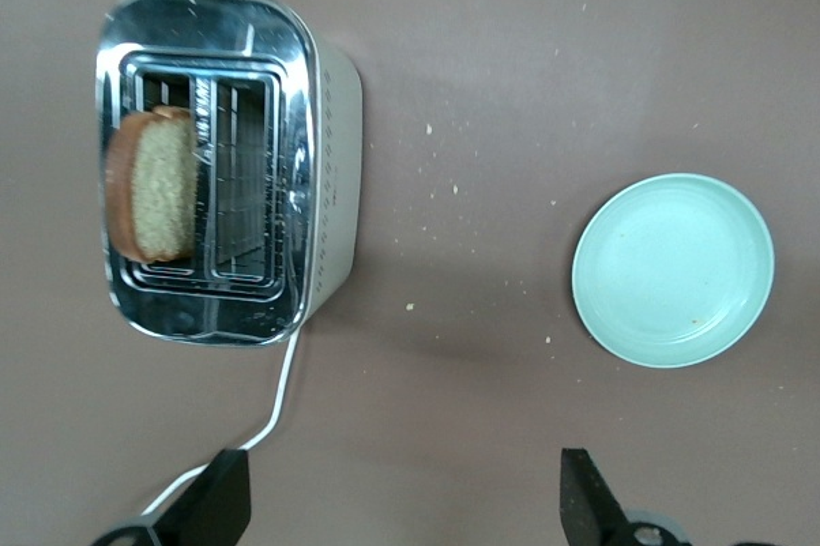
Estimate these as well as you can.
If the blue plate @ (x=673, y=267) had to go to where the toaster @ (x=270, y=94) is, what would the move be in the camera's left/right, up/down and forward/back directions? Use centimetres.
35.0 to the left / 11.7 up / 18.6 back

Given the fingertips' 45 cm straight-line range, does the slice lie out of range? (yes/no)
No.

